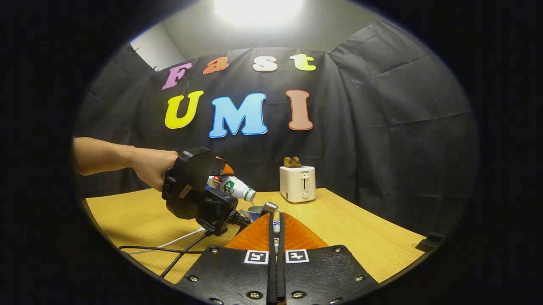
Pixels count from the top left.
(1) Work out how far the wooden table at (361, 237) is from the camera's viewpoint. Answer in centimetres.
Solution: 19.0 centimetres
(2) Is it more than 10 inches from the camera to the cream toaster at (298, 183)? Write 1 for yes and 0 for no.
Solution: 1
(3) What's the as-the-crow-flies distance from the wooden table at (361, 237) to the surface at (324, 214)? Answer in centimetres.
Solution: 18.1 centimetres
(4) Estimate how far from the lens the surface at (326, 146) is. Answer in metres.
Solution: 0.779 metres
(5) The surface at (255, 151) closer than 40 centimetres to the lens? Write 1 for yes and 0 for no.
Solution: 0
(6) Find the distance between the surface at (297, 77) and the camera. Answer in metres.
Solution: 0.822 metres
